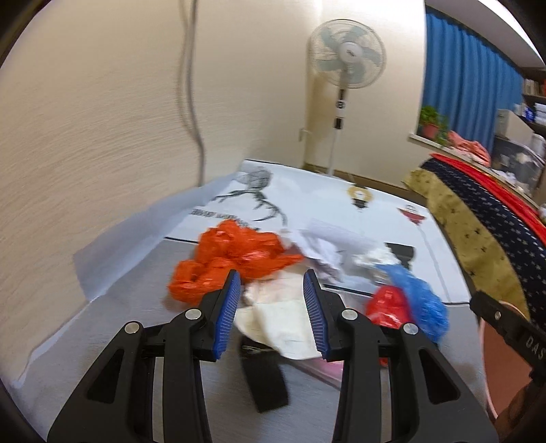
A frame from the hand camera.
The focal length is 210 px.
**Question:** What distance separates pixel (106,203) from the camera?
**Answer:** Pixel (106,203) has a depth from the camera of 17.7 centimeters.

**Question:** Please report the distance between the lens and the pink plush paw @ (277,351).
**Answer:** There isn't a pink plush paw in this view.

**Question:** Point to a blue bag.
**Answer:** (423,303)

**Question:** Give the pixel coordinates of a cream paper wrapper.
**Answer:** (276,320)

